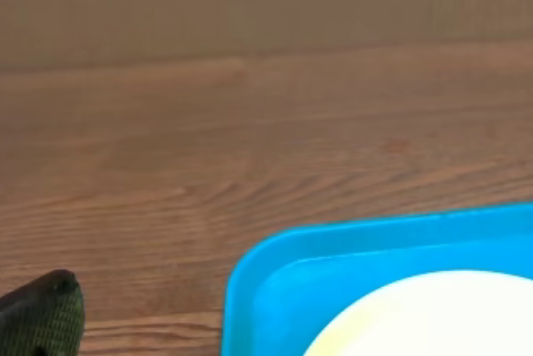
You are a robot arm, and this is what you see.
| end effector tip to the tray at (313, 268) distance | 232 mm |
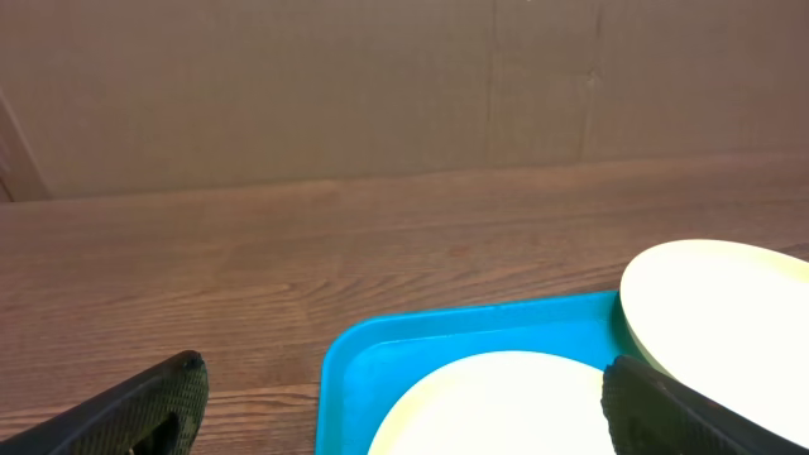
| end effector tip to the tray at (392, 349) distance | 232 mm |
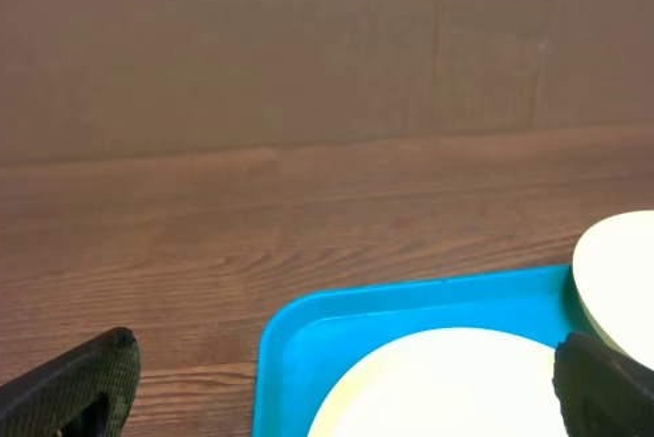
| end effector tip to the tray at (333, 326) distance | 232 mm |
